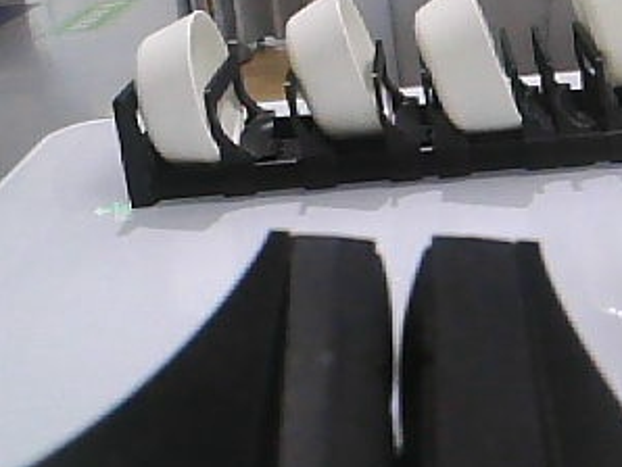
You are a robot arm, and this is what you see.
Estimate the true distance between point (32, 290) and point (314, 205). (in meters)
I get 0.185m.

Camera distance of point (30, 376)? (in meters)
Roughly 0.554m.

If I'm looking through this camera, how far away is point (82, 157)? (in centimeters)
Point (82, 157) sits about 85.9cm away.

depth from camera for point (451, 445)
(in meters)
It's roughly 0.091m from the lens.

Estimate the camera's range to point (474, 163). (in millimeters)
708mm or so.

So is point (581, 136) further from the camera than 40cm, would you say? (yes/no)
Yes

